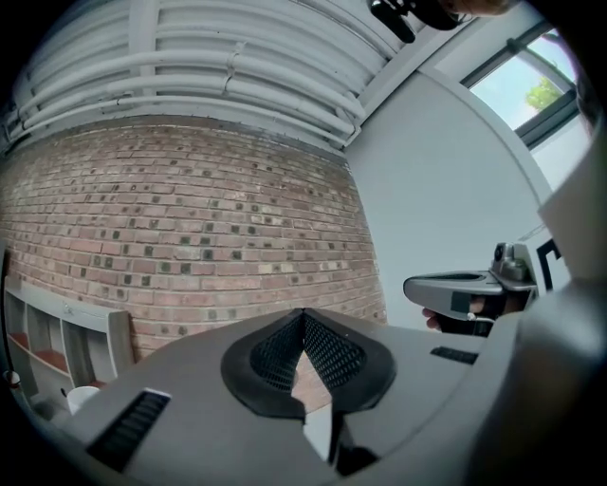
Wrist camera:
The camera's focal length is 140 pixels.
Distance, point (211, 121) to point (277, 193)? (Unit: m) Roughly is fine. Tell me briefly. Estimated: 0.76 metres.
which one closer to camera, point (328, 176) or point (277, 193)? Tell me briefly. point (277, 193)
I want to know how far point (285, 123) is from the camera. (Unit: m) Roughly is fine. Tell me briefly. 0.95 metres or so.
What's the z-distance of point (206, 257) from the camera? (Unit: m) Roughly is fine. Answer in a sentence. The camera is 0.50 metres from point (206, 257).
